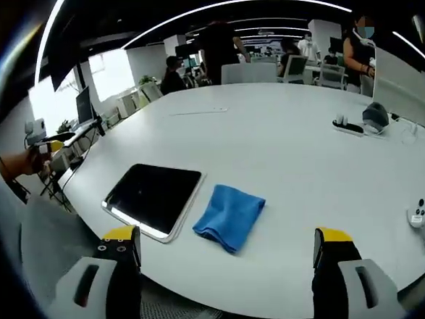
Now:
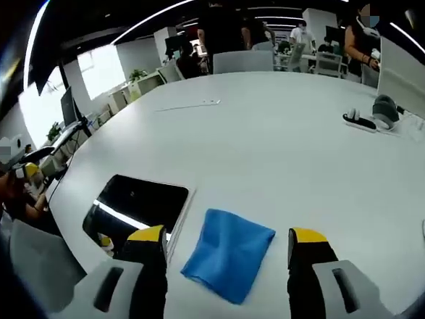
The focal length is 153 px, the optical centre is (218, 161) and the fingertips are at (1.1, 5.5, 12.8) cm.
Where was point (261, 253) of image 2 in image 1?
[254, 215]
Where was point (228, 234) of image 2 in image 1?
[230, 202]
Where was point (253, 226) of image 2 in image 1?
[249, 197]
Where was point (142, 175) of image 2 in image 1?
[160, 164]
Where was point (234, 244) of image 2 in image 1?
[234, 208]
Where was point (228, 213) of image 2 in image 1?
[231, 188]
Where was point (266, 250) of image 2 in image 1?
[258, 214]
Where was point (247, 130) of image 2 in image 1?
[248, 132]
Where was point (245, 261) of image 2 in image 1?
[242, 220]
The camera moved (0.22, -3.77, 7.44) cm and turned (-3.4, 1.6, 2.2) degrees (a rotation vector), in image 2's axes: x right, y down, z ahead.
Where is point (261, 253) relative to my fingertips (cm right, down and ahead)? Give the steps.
In image 1: (254, 215)
Lens distortion: too large to triangulate
Estimated depth ≈ 14.1 cm
Right of the camera ≈ 4.7 cm
Down from the camera ≈ 10.0 cm
Offset = (right, down, depth) - fingertips = (4.7, 10.0, 14.1) - (1.1, 5.5, 12.8) = (3.6, 4.5, 1.3) cm
Between the fingers? no
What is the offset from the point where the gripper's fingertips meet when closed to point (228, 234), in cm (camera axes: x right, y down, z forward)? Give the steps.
In image 1: (230, 202)
Lens distortion: too large to triangulate
Estimated depth ≈ 16.2 cm
Right of the camera ≈ 1.1 cm
Down from the camera ≈ 8.4 cm
Offset = (right, down, depth) - fingertips = (1.1, 8.4, 16.2) - (1.1, 5.5, 12.8) = (0.0, 2.9, 3.4) cm
Between the fingers? no
